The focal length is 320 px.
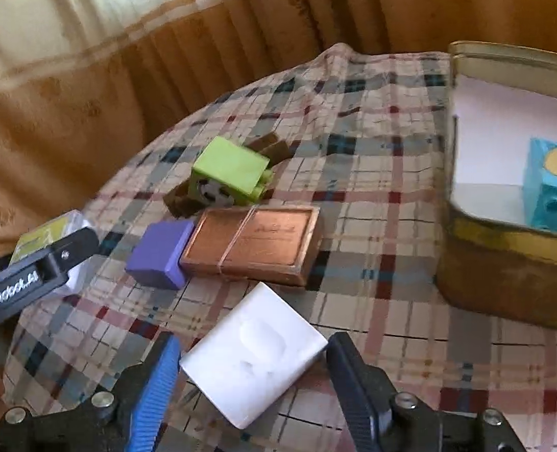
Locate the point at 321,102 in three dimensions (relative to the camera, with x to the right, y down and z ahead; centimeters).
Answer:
(4.0, -11.2, 26.7)

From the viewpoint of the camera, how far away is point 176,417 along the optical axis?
117mm

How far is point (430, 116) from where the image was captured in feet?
0.701

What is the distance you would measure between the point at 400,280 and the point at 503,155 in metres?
0.110

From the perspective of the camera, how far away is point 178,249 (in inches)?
6.78

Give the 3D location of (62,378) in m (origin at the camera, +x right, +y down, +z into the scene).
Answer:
(-0.133, 0.092, 0.142)

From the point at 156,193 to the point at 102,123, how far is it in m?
0.946

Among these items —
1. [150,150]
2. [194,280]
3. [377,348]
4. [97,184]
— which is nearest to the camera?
[377,348]

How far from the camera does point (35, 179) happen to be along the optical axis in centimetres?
77.1

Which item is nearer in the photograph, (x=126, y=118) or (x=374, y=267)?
(x=374, y=267)

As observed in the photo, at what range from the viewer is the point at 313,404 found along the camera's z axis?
10.8 centimetres

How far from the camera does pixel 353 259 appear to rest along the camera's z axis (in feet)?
0.496

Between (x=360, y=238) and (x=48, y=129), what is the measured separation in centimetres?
104.6

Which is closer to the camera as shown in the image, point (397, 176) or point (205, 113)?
point (397, 176)

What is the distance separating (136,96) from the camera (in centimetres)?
105.0

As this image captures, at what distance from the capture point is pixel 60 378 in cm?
14.2

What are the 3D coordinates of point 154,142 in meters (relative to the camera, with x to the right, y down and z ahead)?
(-0.136, -0.096, 0.324)

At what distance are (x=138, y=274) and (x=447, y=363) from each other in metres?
0.171

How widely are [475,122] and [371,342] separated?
16.7cm

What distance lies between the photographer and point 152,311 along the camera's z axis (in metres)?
0.167

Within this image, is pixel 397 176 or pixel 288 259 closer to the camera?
pixel 288 259

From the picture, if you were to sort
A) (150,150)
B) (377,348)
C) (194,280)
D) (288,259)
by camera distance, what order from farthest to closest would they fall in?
(150,150)
(194,280)
(288,259)
(377,348)

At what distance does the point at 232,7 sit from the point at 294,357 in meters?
0.734
